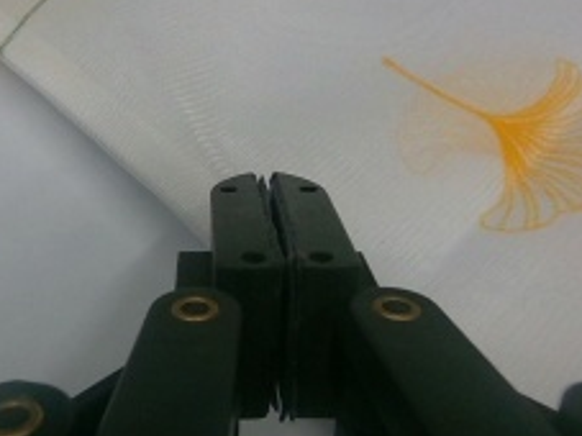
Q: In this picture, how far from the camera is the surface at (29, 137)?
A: About 0.126 metres.
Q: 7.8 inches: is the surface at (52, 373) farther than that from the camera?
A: No.
